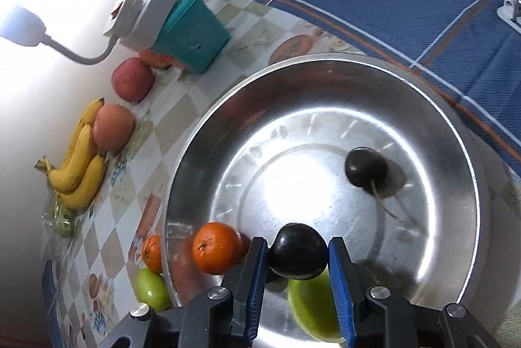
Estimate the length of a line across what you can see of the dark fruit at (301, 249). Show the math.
True size ≈ 2.6 cm
Edges: (287, 278), (312, 228)
Size in pixels = √((312 − 287)² + (278 − 228)²) = 56 px
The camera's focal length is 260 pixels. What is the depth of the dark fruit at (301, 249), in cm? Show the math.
Depth = focal length × true size ÷ size in pixels = 260 × 2.6 ÷ 56 = 12.1 cm
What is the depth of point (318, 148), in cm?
18.8
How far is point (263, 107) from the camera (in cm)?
20.6
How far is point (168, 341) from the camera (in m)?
0.06
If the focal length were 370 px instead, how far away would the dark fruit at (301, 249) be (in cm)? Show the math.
Depth = focal length × true size ÷ size in pixels = 370 × 2.6 ÷ 56 = 17.2 cm
